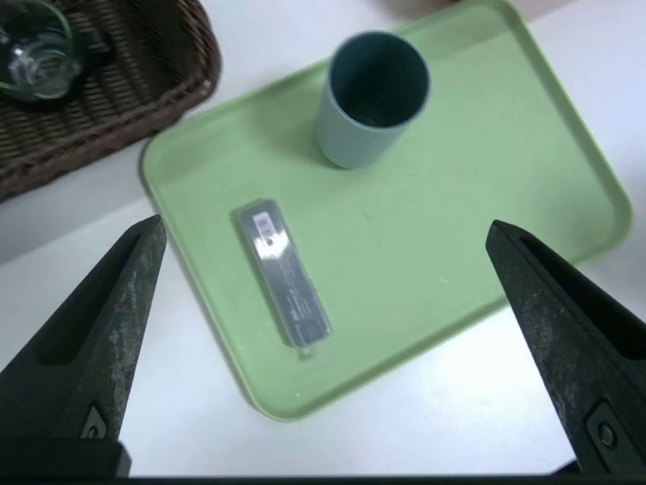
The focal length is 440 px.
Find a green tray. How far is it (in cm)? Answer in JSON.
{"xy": [496, 159], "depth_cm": 40.0}
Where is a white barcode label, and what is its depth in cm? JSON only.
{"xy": [266, 230], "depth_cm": 36.3}
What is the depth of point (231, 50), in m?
0.40
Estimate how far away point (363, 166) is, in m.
0.38
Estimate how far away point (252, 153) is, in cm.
38.6
